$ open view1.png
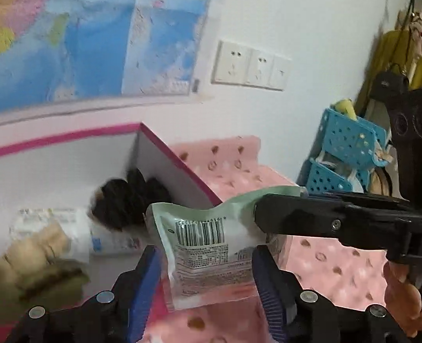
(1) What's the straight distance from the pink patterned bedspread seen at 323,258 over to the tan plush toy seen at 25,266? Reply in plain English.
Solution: 41.8 cm
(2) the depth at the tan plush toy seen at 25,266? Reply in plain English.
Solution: Roughly 17.3 cm.
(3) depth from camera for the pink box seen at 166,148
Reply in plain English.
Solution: Around 31.4 cm.
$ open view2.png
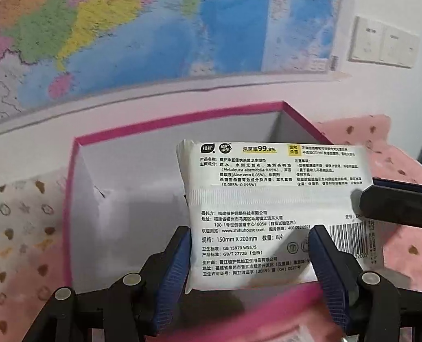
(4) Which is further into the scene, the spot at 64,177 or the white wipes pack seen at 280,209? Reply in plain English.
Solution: The spot at 64,177 lies farther out.
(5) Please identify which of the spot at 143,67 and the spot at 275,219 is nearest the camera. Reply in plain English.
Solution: Should be the spot at 275,219.
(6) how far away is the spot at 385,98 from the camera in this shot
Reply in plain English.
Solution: The spot at 385,98 sits about 45.6 cm away.
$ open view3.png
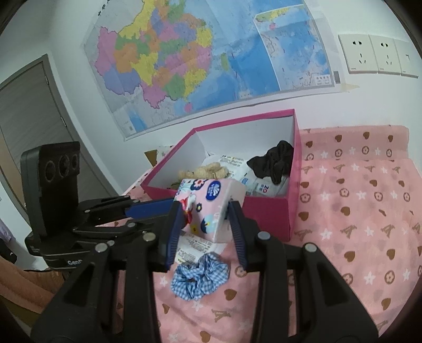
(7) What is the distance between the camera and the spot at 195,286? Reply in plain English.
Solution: Roughly 18.5 cm from the viewpoint.
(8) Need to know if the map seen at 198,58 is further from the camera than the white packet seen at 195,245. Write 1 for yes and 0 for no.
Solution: 1
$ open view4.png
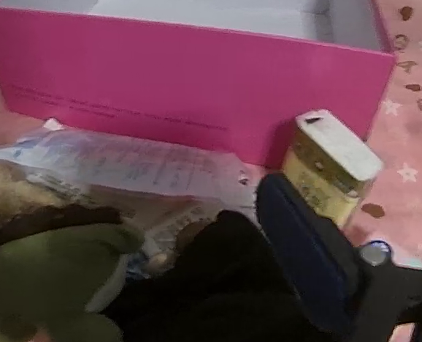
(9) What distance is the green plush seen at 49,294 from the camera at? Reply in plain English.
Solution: 14.2 cm, roughly.
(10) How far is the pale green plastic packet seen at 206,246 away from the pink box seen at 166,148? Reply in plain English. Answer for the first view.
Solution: Approximately 21.6 cm.
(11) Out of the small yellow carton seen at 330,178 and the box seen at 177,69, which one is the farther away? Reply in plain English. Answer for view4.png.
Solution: The box is further.
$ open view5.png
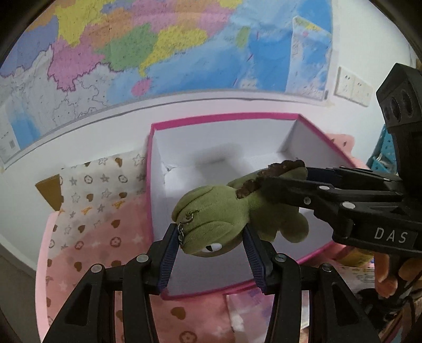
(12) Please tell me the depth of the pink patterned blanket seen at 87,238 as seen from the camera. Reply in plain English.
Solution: 21.0 cm, roughly.
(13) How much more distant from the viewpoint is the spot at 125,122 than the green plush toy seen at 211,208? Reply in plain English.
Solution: Estimated 13.6 cm.
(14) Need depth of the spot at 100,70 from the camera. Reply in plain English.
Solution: I'd estimate 16.3 cm.
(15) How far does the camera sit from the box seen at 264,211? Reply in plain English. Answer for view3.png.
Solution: Approximately 18.0 cm.
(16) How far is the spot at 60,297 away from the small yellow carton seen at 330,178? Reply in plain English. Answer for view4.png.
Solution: It's about 13.7 cm.
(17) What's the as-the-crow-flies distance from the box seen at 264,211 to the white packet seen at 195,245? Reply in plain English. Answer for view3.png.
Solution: Just about 14.3 cm.
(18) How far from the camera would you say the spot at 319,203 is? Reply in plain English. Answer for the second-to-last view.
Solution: It's about 20.2 cm away.
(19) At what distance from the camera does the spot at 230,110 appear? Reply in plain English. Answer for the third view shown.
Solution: Looks like 41.5 cm.
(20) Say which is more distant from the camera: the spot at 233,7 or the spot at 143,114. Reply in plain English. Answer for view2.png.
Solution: The spot at 143,114 is the more distant one.
